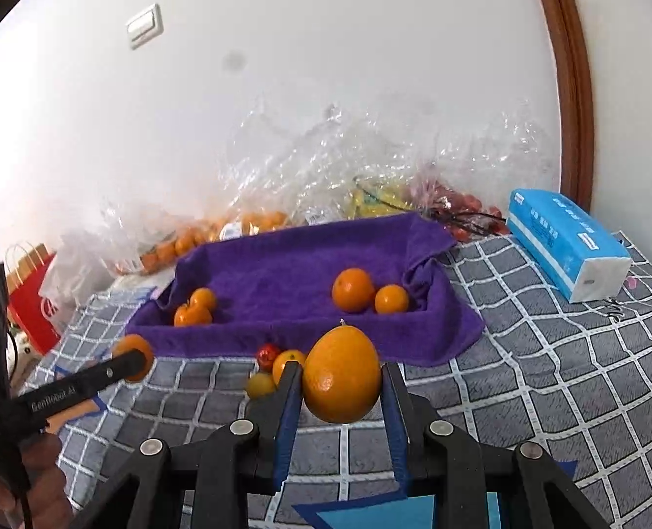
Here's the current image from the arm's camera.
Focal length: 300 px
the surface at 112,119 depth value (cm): 50.0
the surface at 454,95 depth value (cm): 43.7
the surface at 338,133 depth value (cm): 46.6
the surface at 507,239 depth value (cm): 32.4
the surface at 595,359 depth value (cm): 16.2
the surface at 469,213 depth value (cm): 38.4
